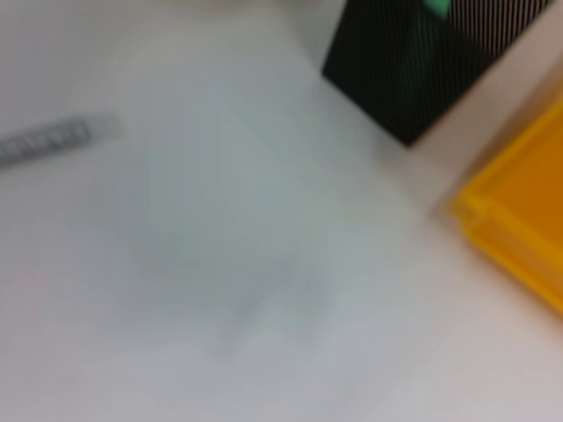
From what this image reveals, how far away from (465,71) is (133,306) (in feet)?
0.628

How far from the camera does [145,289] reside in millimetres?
273

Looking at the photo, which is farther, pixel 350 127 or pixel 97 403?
pixel 350 127

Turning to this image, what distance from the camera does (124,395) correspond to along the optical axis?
0.261 m

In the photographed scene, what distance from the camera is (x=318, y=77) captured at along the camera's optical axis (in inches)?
12.23

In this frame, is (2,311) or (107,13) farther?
(107,13)

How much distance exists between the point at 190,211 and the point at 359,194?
93 mm

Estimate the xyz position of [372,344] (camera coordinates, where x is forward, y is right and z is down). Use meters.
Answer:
(0.278, 0.044, 0.069)

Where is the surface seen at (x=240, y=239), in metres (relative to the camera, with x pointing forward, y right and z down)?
(0.284, -0.025, 0.015)

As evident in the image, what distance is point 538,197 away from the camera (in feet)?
0.991

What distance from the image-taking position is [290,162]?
0.297 m

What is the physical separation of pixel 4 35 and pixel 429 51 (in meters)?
0.231

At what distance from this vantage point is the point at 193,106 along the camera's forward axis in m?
0.299

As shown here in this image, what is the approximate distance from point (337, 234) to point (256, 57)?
4.46 inches

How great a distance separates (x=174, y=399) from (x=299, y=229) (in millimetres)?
106

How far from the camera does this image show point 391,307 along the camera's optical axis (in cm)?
28.4

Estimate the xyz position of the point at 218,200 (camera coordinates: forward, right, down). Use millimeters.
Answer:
(288, -37, -7)

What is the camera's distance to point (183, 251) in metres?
0.280

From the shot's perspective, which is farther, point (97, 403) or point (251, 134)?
point (251, 134)

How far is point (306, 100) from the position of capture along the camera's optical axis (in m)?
0.307

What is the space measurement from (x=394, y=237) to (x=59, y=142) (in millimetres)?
188
